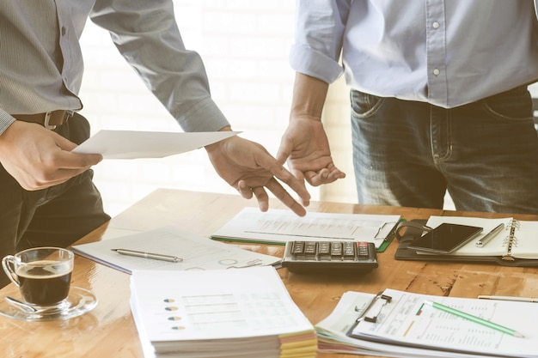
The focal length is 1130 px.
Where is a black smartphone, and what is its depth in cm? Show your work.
Pixel: (445, 239)
Endpoints: (407, 247), (481, 229)
Size in the image = √((481 − 407)² + (247 − 229)²) = 76 px
Physical size ≈ 11.4 cm
Depth = focal length × physical size / size in the image = 1130 × 11.4 / 76 = 169.5 cm
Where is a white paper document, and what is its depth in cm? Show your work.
Pixel: (172, 247)
Endpoints: (72, 247), (280, 259)
Size in the image = √((280 − 72)² + (259 − 247)²) = 208 px
Physical size ≈ 31.1 cm
Depth = focal length × physical size / size in the image = 1130 × 31.1 / 208 = 169.0 cm
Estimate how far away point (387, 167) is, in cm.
206.6
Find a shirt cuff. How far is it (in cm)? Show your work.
Pixel: (314, 63)
Endpoints: (290, 52), (341, 75)
Size in the image = √((341 − 290)² + (75 − 52)²) = 56 px
Physical size ≈ 10.3 cm
Depth = focal length × physical size / size in the image = 1130 × 10.3 / 56 = 207.8 cm
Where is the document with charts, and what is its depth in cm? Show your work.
Pixel: (306, 227)
Endpoints: (211, 235), (395, 225)
Size in the image = √((395 − 211)² + (235 − 225)²) = 184 px
Physical size ≈ 29.5 cm
Depth = focal length × physical size / size in the image = 1130 × 29.5 / 184 = 181.2 cm
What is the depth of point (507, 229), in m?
1.75
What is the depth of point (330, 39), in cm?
210.2
